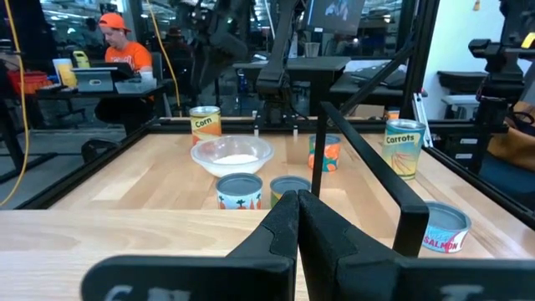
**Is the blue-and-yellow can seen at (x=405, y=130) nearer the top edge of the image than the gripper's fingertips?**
Yes.

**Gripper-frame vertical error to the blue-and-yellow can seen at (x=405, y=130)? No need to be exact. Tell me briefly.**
Move 7 cm down.

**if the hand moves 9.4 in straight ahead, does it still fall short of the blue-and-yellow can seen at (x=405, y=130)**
Yes.

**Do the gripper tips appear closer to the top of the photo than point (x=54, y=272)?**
Yes.

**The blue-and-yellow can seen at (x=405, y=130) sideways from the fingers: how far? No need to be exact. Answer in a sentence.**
The side-to-side move that centers the gripper on the blue-and-yellow can seen at (x=405, y=130) is 22 cm to the right.

